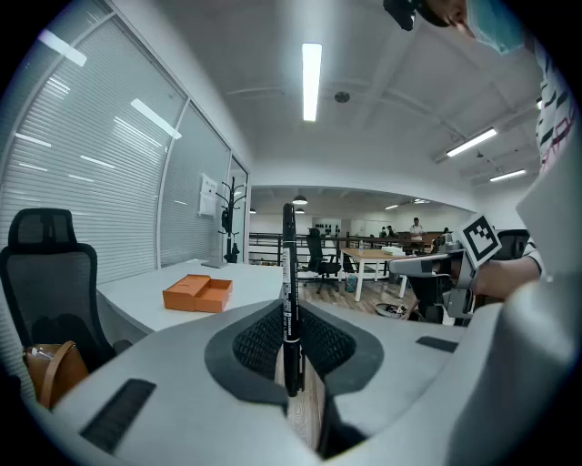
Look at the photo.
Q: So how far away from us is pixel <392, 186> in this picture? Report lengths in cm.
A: Approx. 283.9 centimeters
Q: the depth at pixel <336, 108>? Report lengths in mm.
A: Approx. 2552 millimeters
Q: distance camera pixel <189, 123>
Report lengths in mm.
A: Approx. 1010 millimeters
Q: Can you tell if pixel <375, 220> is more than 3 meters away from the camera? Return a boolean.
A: True
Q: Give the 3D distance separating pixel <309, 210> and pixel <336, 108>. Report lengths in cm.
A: Approx. 312.7 centimeters
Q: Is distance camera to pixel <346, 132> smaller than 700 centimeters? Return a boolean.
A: True
